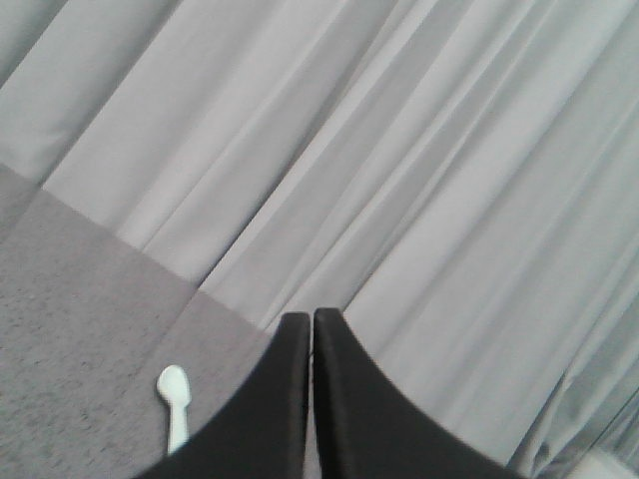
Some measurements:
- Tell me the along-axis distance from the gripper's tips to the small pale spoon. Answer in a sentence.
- Counting only the direction the gripper points, the small pale spoon is ahead of the jaw tips by 0.255m.
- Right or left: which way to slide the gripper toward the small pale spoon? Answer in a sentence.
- Relative to my fingers, the small pale spoon is on my left.
